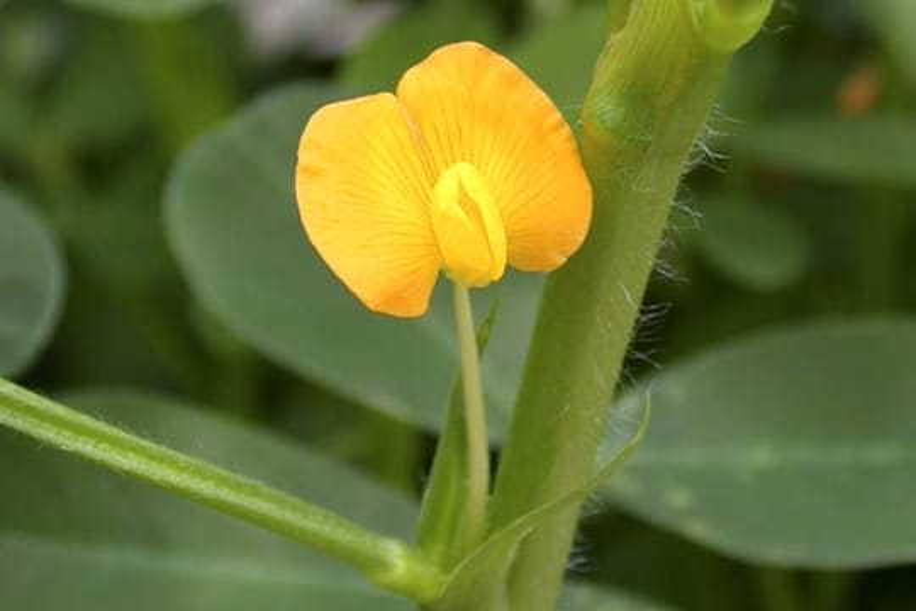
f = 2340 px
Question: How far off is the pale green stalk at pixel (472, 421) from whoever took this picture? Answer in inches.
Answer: approximately 4.8 in

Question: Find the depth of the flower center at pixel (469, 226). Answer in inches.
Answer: approximately 4.5 in

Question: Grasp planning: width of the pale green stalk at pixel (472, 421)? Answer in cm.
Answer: approximately 0.1 cm

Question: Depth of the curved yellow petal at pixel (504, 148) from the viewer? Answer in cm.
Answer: approximately 11.4 cm

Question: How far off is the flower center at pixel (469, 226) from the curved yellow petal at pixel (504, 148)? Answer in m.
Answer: approximately 0.004 m

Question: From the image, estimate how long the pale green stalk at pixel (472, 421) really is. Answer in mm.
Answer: approximately 13 mm

